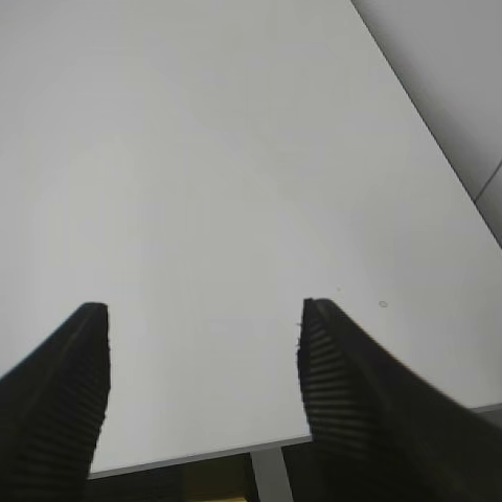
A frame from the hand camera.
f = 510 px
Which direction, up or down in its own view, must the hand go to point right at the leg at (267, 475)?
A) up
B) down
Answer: B
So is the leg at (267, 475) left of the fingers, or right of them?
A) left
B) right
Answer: B
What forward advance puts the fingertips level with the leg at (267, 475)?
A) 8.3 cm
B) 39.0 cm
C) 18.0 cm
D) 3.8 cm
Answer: C
